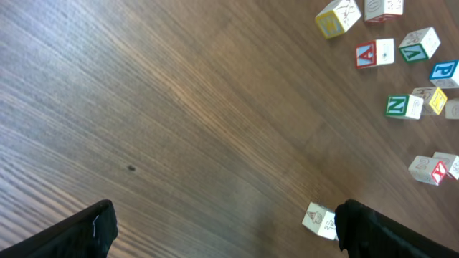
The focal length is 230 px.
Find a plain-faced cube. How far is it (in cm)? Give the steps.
Position in the image: (427, 168)
Edges: (424, 182), (430, 158)
Apparent size = √((430 − 424)² + (182 − 158)²) = 25 px
Actual size ≈ 3.9 cm
Depth = focal length × actual size / apparent size = 230 × 3.9 / 25 = 35.9 cm
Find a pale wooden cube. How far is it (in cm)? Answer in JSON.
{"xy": [381, 11], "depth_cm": 27.5}
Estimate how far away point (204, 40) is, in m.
0.229
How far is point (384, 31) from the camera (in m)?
0.316
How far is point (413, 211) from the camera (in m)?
0.377
